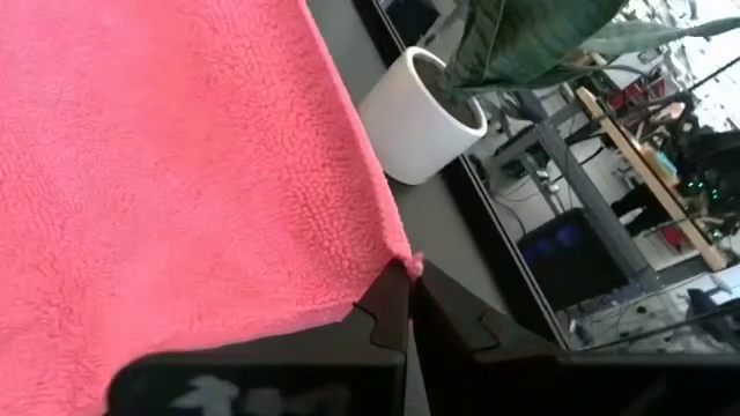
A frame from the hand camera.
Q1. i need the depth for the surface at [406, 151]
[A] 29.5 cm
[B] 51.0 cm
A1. [A]

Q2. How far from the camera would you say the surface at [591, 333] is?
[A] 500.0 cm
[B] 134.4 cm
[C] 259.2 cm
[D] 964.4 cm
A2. [C]

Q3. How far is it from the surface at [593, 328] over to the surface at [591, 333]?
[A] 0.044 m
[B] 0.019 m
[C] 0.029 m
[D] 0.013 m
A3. [A]

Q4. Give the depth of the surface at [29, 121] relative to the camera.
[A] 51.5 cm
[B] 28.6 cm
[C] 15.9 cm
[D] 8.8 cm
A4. [C]

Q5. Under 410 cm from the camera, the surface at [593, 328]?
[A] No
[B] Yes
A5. [B]

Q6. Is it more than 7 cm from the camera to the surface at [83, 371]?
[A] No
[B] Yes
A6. [B]

